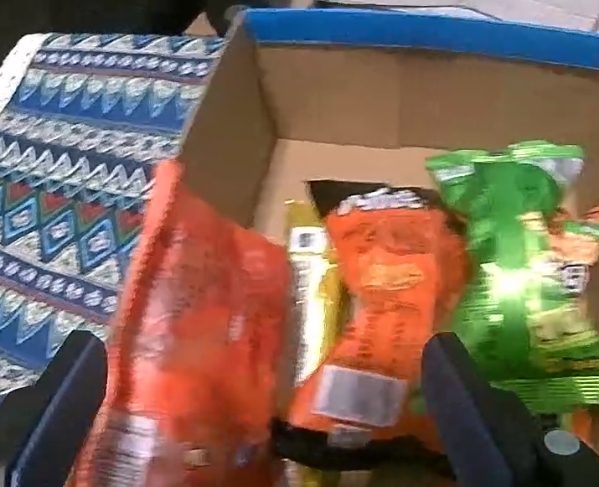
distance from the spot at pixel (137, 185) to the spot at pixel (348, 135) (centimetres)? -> 15.7 centimetres
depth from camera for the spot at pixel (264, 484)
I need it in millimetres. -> Approximately 198 millimetres.
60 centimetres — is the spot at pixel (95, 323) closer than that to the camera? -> yes
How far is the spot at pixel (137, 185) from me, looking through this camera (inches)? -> Close to 14.3 inches.
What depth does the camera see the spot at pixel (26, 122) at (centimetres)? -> The depth is 39.4 centimetres.
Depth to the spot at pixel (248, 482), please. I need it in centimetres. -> The camera is 18.8 centimetres from the spot at pixel (248, 482).
